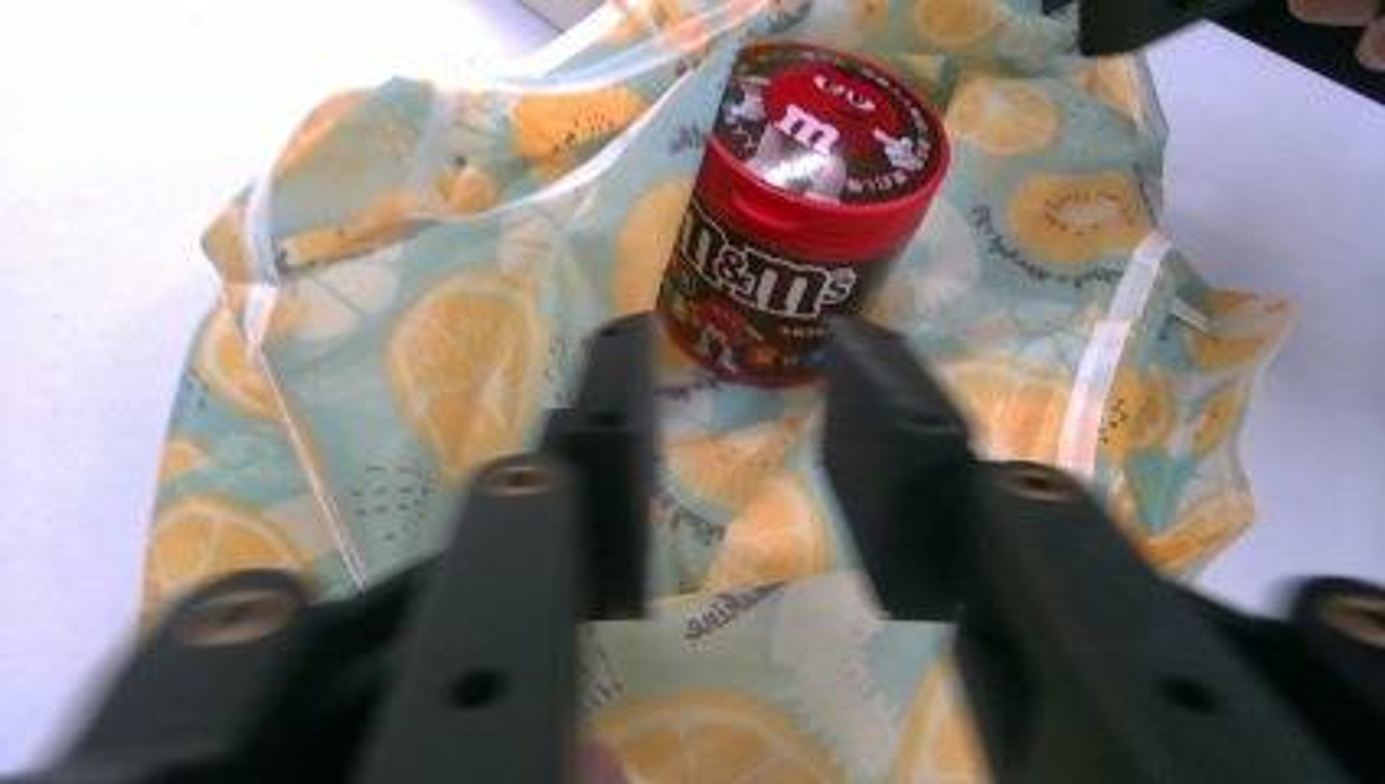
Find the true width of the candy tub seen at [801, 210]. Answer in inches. 2.0 in
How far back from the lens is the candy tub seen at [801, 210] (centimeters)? 15.6 cm
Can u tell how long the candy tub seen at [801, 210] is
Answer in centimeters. 9.0 cm
